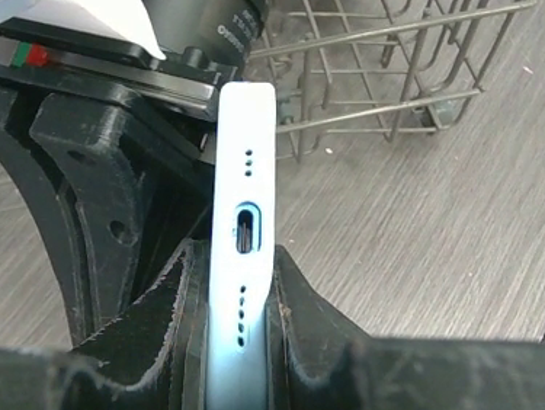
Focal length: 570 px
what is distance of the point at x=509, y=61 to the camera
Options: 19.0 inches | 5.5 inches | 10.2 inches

19.0 inches

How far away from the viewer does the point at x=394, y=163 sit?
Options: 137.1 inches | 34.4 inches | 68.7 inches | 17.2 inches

17.2 inches

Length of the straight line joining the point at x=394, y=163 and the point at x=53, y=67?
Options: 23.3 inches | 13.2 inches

13.2 inches

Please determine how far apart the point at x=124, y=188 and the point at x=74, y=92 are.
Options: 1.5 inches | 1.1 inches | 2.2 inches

1.1 inches

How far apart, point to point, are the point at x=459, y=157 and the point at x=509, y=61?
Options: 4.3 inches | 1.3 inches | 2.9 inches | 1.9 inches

4.3 inches

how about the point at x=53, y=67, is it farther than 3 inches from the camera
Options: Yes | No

Yes

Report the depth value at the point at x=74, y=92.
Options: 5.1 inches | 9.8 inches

5.1 inches

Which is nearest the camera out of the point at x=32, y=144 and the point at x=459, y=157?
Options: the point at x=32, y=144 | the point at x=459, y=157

the point at x=32, y=144

